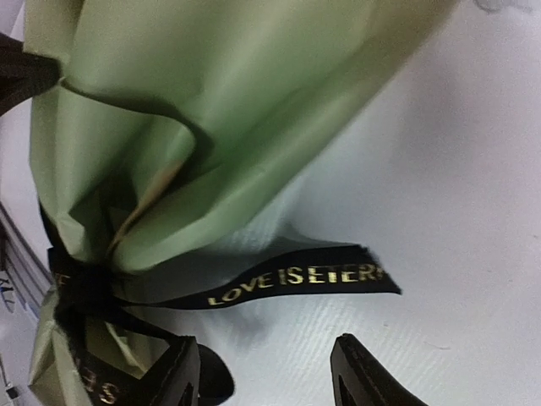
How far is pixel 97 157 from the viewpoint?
0.109 metres

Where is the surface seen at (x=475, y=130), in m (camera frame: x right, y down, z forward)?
(0.099, -0.034, 0.109)

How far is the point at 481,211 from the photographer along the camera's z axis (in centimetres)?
11.0

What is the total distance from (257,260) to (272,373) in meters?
0.073

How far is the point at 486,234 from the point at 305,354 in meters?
0.115

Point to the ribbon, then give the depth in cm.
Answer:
(295, 283), 13.6 cm

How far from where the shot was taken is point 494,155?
106mm

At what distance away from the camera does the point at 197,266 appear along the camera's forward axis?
172 millimetres

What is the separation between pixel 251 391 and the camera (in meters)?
0.165

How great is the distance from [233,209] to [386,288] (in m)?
0.084

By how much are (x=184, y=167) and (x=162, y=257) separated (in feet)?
0.139

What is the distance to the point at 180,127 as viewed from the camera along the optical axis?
12.2cm

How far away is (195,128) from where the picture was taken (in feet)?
0.410

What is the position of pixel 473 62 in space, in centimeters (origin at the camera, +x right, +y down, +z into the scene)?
(10.2, -6.9, 10.5)

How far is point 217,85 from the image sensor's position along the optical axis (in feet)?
0.376

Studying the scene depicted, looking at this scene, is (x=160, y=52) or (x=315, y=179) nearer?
(x=160, y=52)

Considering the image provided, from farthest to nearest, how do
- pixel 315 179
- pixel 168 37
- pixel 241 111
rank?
pixel 315 179, pixel 241 111, pixel 168 37

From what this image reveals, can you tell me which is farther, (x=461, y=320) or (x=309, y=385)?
(x=309, y=385)
